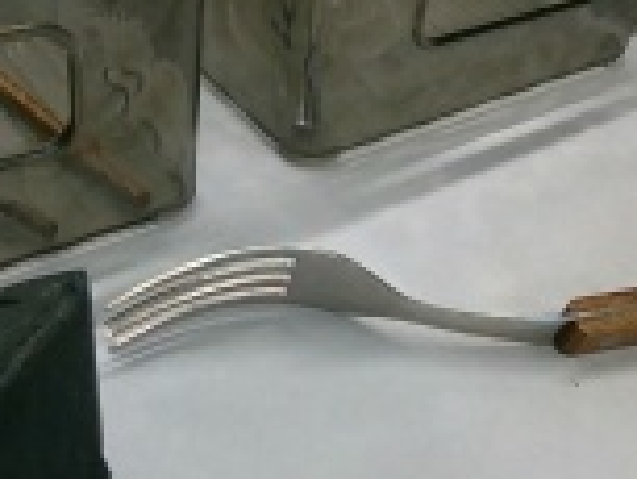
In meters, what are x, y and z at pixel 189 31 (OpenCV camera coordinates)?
(-0.029, -0.047, 0.206)

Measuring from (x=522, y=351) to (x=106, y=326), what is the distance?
0.10 metres

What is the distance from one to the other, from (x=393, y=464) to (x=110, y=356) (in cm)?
6.6

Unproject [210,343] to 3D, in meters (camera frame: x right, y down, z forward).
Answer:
(-0.024, 0.024, 0.206)

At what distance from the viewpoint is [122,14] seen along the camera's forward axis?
191mm

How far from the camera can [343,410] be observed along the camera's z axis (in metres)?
0.20

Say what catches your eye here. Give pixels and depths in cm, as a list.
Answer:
- fork [468,314]: 21.3 cm

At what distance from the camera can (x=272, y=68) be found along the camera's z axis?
0.25 meters

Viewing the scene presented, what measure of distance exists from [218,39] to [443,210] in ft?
0.28

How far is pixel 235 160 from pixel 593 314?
0.359 ft

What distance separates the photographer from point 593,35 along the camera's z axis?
30.7 centimetres

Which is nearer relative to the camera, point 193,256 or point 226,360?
point 226,360

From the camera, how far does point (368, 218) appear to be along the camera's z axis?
0.25 metres

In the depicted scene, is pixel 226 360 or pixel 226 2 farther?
pixel 226 2

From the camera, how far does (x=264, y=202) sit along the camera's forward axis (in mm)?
246

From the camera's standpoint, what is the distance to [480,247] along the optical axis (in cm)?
24.2

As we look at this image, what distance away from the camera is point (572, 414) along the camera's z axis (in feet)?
0.66

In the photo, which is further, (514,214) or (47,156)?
(514,214)
